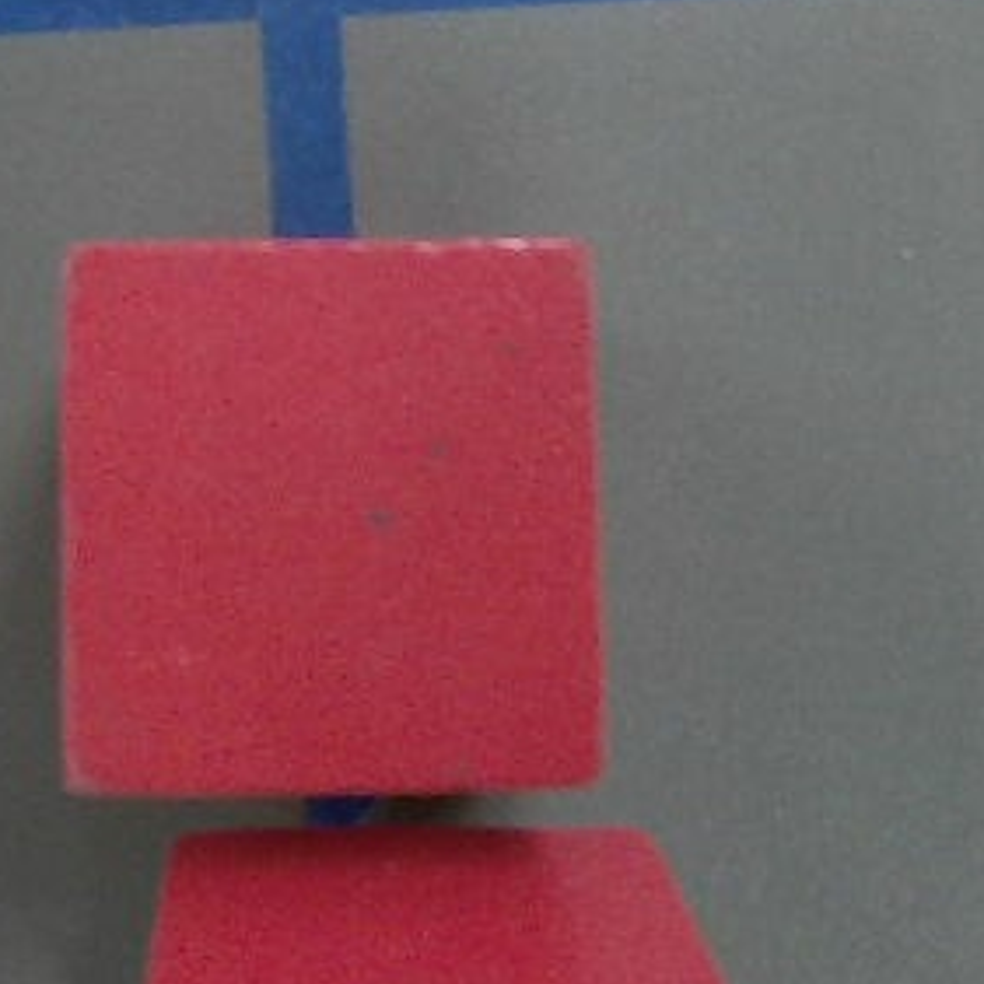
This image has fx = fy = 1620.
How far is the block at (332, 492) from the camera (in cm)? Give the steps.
Physical size ≈ 5.1 cm
Endpoints: (332, 243), (332, 793)
Apparent size = 793 − 243 = 550 px
Depth = focal length × physical size / apparent size = 1620 × 5.1 / 550 = 15.0 cm
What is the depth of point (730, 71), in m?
0.201
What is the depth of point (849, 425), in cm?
19.9
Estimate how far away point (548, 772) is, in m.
0.148
